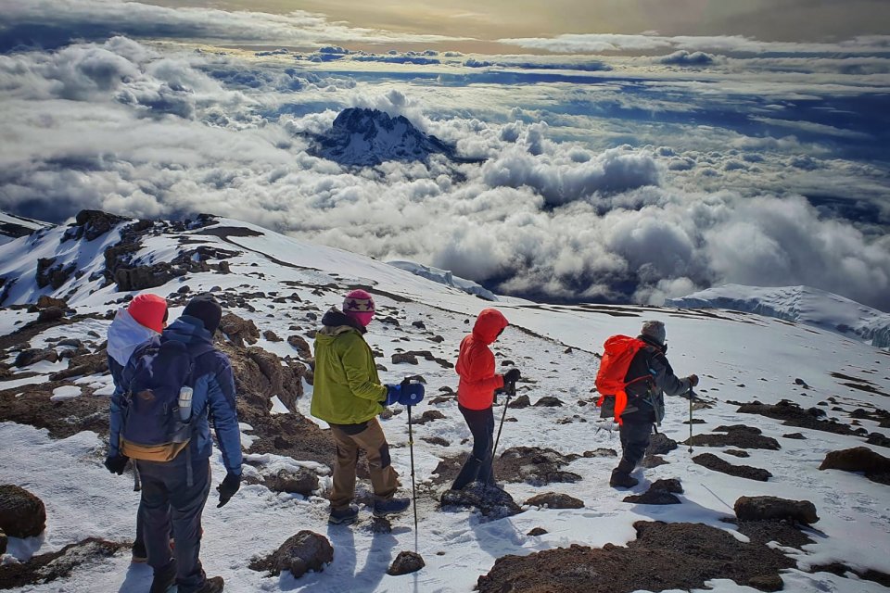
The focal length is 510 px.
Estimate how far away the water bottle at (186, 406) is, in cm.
480.5
